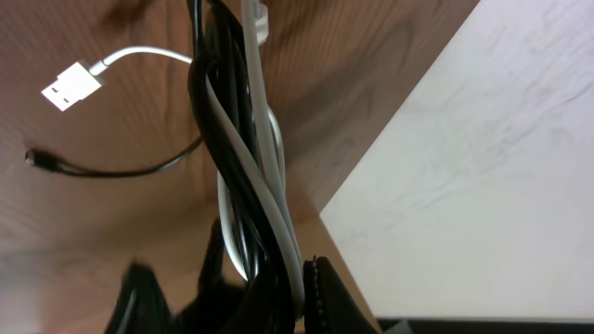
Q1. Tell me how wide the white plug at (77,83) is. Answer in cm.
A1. 2.1

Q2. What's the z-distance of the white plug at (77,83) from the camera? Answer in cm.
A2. 19.5

